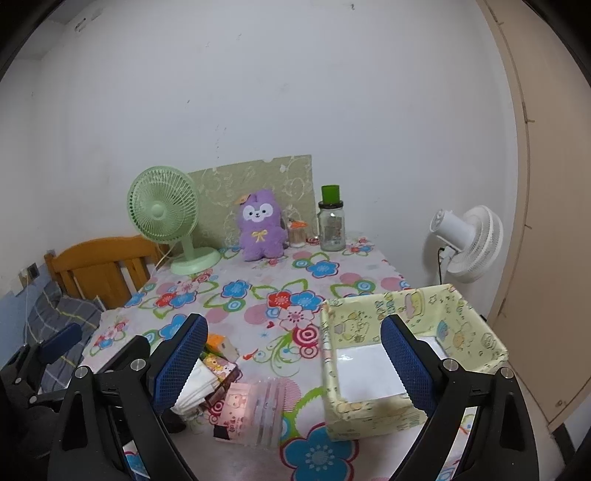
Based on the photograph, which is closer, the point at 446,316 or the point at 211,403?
the point at 211,403

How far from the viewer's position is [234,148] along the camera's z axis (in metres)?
0.672

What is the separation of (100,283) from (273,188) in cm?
93.5

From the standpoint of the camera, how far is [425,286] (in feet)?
2.980

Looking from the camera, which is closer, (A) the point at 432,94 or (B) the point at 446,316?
(B) the point at 446,316

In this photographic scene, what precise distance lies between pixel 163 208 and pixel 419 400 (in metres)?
0.607

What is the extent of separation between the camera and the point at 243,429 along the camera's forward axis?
0.205 meters

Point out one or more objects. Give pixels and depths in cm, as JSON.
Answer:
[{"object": "yellow cartoon-print box", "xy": [369, 411], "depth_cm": 14.1}]

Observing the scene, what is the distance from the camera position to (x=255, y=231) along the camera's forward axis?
0.653 meters

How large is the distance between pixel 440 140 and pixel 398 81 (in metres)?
0.277

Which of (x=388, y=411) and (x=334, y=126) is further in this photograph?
(x=334, y=126)

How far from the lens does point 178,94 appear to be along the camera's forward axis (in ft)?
1.877

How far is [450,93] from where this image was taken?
577 mm

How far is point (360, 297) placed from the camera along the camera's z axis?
28.4 centimetres

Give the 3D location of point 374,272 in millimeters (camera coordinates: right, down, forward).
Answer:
(197, 45, 533)

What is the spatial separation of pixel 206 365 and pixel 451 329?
0.351 meters

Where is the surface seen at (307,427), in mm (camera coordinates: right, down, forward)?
(16, 207, 213)

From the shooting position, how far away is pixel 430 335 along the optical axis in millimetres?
300
